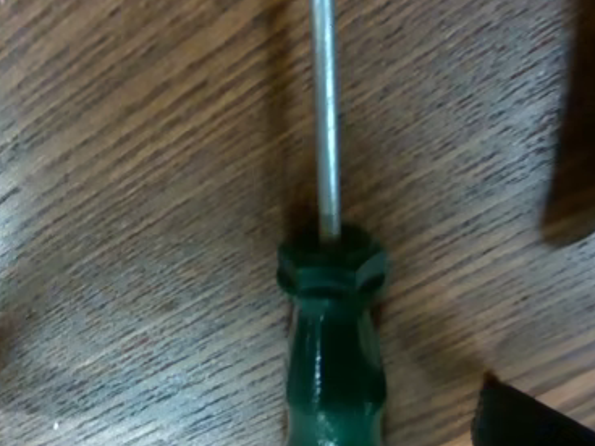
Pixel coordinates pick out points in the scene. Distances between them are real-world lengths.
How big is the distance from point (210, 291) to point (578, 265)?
6.0 centimetres

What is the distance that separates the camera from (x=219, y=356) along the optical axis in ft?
0.308

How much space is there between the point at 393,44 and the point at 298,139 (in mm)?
19

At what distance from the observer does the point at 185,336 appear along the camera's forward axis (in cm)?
9.2

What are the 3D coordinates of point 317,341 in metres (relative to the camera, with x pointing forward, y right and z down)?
(0.080, 0.003, 0.018)

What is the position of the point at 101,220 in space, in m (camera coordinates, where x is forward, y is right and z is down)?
(0.082, -0.032, 0.000)

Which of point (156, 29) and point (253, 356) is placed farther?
point (253, 356)

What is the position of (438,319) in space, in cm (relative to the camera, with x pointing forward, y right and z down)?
(9.5, 2.4, 1.6)

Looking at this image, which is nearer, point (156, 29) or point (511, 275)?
point (156, 29)

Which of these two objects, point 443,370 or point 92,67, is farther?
point 443,370

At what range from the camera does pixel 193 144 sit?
79 mm

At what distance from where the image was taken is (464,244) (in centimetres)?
8.9

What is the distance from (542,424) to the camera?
8.3cm

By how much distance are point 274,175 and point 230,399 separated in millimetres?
44

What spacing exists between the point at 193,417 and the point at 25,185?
5.3 cm

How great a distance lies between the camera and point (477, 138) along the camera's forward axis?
0.271ft

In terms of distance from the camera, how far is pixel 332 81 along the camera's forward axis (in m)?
0.076

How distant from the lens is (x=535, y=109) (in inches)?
3.23

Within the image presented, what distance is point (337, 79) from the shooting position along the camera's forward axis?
0.077 m

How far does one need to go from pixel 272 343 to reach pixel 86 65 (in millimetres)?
56

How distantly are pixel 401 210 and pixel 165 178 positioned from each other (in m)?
0.038
